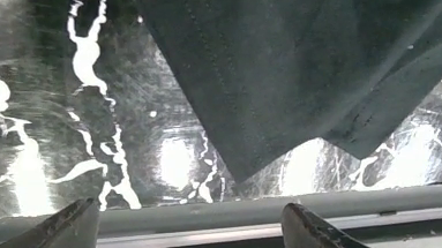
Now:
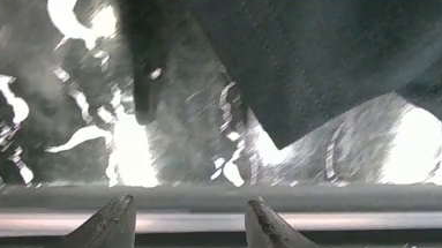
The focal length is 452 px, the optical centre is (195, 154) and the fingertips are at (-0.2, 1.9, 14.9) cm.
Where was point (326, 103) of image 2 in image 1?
[273, 146]
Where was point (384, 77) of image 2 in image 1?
[314, 128]
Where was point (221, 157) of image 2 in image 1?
[197, 180]
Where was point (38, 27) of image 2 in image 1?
[61, 78]
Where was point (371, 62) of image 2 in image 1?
[306, 118]
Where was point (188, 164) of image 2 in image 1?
[170, 187]
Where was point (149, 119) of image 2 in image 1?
[143, 151]
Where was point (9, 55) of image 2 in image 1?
[30, 102]
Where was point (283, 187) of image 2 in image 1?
[246, 202]
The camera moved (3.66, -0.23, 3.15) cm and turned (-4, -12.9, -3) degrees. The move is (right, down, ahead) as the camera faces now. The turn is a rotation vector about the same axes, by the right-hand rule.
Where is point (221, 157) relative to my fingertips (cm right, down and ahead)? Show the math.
Same point in image 1: (197, 180)
Lens distortion: small
Corrected for the turn = (197, 180) rotated by (4, 12.9, 3) degrees = (300, 151)
Shift in x = 300 - 221 = 79 px
Pixels from centre = 300 - 195 = 105 px
Depth = (focal length * move right - pixels from centre * move ahead) / shift = (452 * 3.66 - 105 * 3.15) / 79 = (1654.32 - 330.75) / 79 = 1323.57 / 79 = 16.8 cm
Right of the camera = (x - centre x) * depth / focal length = (221 - 195) * 16.8 / 452 = 1.0 cm
Down from the camera = (y - centre y) * depth / focal length = (157 - 154) * 16.8 / 452 = 0.1 cm
From the fingertips = (right, down, depth) - fingertips = (1.0, 0.1, 16.8) - (-0.2, 1.9, 14.9) = (1.2, -1.8, 1.9) cm
Between the fingers? no
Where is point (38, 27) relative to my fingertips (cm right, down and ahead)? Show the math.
Same point in image 1: (61, 78)
Lens distortion: small
Corrected for the turn = (61, 78) rotated by (4, 12.9, 3) degrees = (170, 44)
Shift in x = 170 - 38 = 132 px
Pixels from centre = 170 - 195 = -25 px
Depth = (focal length * move right - pixels from centre * move ahead) / shift = (452 * 3.66 - (-25) * 3.15) / 132 = (1654.32 - (-78.75)) / 132 = 1733.07 / 132 = 13.1 cm
Right of the camera = (x - centre x) * depth / focal length = (38 - 195) * 13.1 / 452 = -4.6 cm
Down from the camera = (y - centre y) * depth / focal length = (27 - 154) * 13.1 / 452 = -3.7 cm
From the fingertips = (right, down, depth) - fingertips = (-4.6, -3.7, 13.1) - (-0.2, 1.9, 14.9) = (-4.4, -5.6, -1.8) cm
Between the fingers? no
